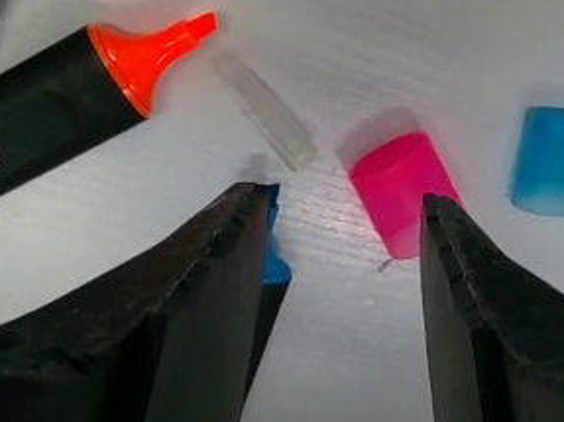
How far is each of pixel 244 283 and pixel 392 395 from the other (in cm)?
14.9

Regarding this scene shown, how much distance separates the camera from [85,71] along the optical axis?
186 mm

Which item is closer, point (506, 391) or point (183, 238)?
point (506, 391)

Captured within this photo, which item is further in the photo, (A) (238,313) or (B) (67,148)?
(B) (67,148)

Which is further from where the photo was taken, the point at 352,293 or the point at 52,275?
the point at 352,293

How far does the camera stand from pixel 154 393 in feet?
0.270

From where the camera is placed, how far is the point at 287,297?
0.794 ft

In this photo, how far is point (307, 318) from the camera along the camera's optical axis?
0.247 m

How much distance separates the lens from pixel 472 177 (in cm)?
23.4

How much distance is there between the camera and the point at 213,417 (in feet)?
0.367

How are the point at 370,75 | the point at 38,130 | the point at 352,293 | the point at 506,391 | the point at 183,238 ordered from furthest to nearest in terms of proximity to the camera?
the point at 352,293
the point at 370,75
the point at 38,130
the point at 183,238
the point at 506,391

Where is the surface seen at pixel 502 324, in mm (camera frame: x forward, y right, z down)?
(82, 23, 12)

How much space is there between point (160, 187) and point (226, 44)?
0.146ft

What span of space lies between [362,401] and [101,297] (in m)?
0.185

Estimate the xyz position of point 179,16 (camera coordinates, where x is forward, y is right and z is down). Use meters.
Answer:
(0.199, -0.026, -0.050)

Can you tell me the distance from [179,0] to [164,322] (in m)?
0.129

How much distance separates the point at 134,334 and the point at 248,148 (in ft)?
0.456

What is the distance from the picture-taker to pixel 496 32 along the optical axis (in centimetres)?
21.4

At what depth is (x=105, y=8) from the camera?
195 millimetres

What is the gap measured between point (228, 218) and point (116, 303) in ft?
0.117

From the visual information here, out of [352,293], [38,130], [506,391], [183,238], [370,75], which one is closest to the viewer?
[506,391]

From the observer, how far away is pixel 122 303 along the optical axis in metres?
0.093

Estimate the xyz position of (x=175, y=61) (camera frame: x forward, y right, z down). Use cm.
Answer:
(20.4, -2.8, -3.9)
